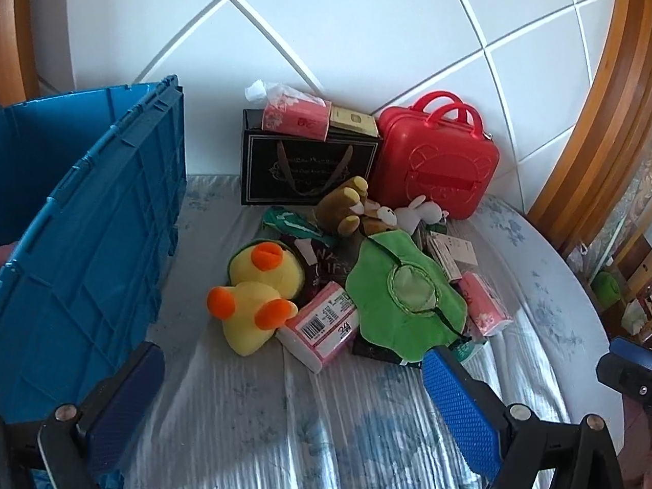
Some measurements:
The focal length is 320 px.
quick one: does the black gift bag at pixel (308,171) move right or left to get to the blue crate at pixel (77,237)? left
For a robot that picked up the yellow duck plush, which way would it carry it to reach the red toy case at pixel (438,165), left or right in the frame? right
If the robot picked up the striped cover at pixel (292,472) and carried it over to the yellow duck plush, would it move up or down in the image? up
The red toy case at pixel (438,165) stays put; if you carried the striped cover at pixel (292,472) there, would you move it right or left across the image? right
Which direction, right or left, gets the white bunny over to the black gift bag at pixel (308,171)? left
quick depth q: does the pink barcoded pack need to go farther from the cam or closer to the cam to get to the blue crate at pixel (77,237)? closer
